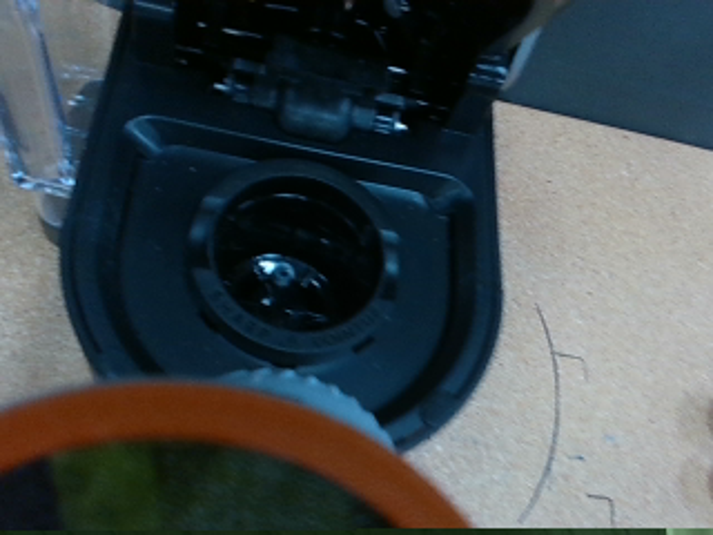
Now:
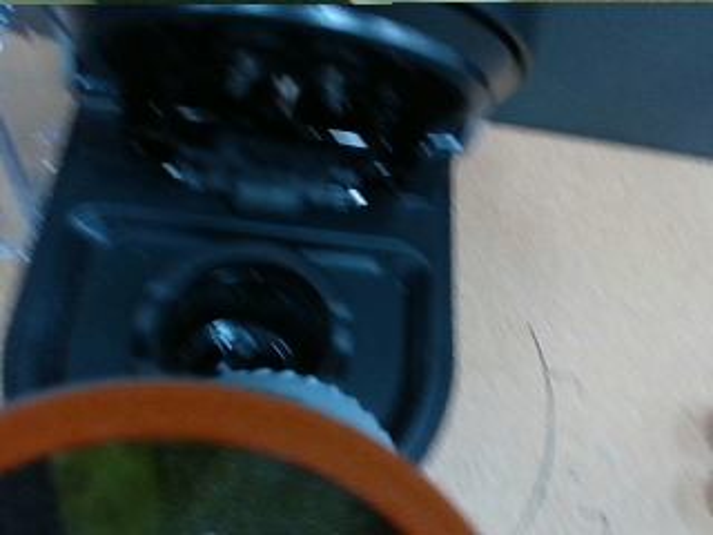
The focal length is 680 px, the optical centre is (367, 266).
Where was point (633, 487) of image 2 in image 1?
[638, 469]
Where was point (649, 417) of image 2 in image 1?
[654, 401]
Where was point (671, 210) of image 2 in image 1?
[676, 197]
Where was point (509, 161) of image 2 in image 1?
[516, 141]
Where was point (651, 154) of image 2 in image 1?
[656, 141]
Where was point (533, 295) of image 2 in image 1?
[540, 275]
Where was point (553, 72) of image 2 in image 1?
[566, 50]
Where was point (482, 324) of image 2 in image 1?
hidden
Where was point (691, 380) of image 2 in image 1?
[695, 365]
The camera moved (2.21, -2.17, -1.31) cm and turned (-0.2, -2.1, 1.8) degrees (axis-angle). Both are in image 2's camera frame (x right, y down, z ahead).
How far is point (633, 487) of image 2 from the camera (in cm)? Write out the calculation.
Match in image 1: (638, 469)
Lens distortion: small
With the camera's turn undone = (638, 469) rotated by (0.2, 2.1, -1.8) degrees = (673, 460)
Parallax in x = 673 - 633 = 40 px
Pixels from centre = 673 - 367 = 306 px
Depth = (focal length · move right - pixels from centre · move ahead) / parallax = (680 · 2.21 - 306 · (-1.31)) / 40 = (1502.8 - (-400.86)) / 40 = 1903.66 / 40 = 47.6 cm
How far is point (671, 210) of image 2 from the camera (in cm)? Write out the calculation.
Match in image 1: (676, 197)
Lens distortion: small
With the camera's turn undone = (676, 197) rotated by (0.2, 2.1, -1.8) degrees = (704, 183)
Parallax in x = 704 - 671 = 33 px
Pixels from centre = 704 - 367 = 337 px
Depth = (focal length · move right - pixels from centre · move ahead) / parallax = (680 · 2.21 - 337 · (-1.31)) / 33 = (1502.8 - (-441.47)) / 33 = 1944.27 / 33 = 58.9 cm
